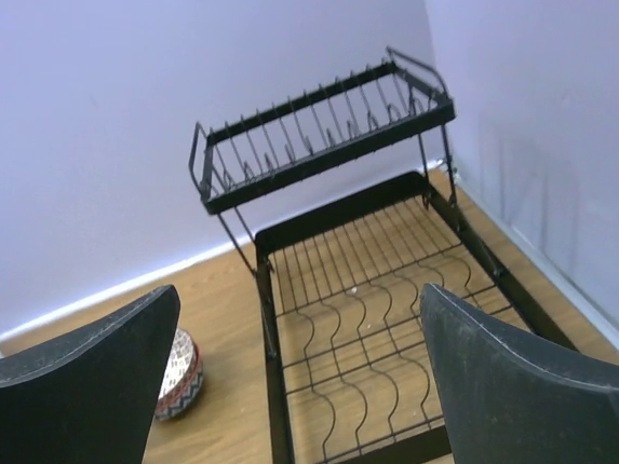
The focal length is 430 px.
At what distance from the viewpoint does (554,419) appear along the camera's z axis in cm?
6.6

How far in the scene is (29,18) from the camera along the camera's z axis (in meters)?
0.59

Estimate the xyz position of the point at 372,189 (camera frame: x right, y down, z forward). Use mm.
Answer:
(100, -68, 681)

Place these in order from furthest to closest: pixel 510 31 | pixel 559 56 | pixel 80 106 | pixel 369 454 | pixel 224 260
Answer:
pixel 224 260, pixel 80 106, pixel 510 31, pixel 559 56, pixel 369 454

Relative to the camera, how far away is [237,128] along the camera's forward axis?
58.1 centimetres

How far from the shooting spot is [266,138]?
2.412 ft

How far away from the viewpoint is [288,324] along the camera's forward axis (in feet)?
1.96

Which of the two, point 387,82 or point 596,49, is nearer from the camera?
point 596,49

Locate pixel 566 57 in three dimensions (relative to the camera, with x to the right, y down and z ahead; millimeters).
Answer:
(250, -169, 407)

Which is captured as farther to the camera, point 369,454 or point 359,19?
point 359,19

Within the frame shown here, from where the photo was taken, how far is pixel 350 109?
73.1cm

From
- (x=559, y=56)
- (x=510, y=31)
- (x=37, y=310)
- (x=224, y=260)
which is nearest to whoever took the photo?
(x=559, y=56)

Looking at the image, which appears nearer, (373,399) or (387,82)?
(373,399)

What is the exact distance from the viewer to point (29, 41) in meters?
0.61

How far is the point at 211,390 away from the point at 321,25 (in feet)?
1.83

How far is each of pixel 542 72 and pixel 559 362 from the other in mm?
467

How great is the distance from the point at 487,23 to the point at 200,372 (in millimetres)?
562

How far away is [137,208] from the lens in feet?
2.50

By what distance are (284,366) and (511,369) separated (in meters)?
0.47

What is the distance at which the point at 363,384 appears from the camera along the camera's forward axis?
47.6 centimetres

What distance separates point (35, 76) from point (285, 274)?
1.566 feet

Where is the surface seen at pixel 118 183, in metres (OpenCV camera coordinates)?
(-0.330, -0.083, 0.734)

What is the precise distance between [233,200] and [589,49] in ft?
1.16
